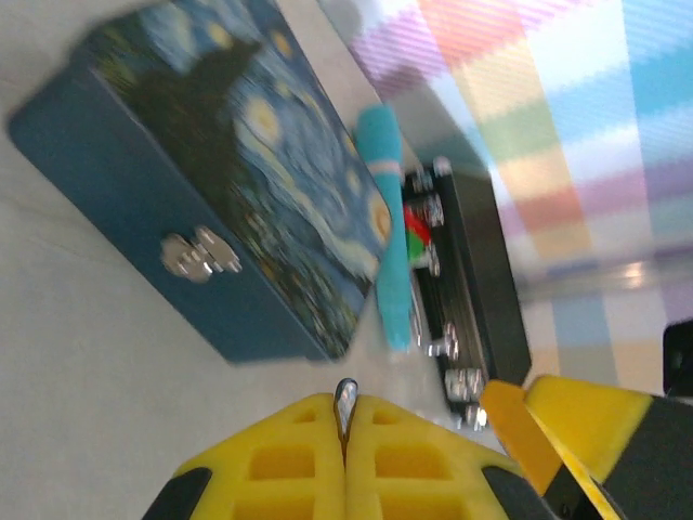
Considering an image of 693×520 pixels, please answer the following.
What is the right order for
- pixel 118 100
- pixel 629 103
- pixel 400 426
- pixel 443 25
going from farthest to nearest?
pixel 629 103, pixel 443 25, pixel 118 100, pixel 400 426

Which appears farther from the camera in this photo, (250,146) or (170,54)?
(250,146)

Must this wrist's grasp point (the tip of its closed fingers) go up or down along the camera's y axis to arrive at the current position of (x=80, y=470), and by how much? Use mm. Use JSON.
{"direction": "down", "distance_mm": 52}

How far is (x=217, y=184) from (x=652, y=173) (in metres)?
0.648

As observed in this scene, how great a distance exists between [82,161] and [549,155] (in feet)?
1.913

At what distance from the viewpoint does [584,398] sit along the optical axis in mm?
152

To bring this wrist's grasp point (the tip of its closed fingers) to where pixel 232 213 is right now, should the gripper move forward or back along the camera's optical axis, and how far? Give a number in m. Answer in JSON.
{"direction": "forward", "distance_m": 0.078}

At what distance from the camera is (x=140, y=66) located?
0.487 ft

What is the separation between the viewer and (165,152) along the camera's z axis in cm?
15.1

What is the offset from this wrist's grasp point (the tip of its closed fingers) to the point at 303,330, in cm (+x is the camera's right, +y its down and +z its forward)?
(-1.7, -0.3, 10.1)

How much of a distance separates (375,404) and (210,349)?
0.175m

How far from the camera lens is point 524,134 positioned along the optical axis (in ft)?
1.839

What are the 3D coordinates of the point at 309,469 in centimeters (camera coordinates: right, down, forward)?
(-0.5, 3.4, 6.9)

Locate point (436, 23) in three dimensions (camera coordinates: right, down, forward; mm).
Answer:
(104, -256, 454)

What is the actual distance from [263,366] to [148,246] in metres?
0.114

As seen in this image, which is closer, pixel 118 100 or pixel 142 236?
pixel 118 100

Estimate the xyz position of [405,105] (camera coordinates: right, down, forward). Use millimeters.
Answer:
(84, -201, 547)

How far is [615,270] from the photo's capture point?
77.5cm

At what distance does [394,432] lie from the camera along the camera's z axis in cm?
7.3

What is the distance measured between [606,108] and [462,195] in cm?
22.0

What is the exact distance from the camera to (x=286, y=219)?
7.78 inches

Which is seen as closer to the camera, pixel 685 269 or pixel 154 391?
pixel 154 391

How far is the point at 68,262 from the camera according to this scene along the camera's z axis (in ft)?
0.612

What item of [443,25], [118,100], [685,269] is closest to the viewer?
[118,100]

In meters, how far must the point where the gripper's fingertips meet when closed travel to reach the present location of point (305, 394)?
0.214

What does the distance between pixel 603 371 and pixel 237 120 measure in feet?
2.561

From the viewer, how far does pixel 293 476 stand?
7.2cm
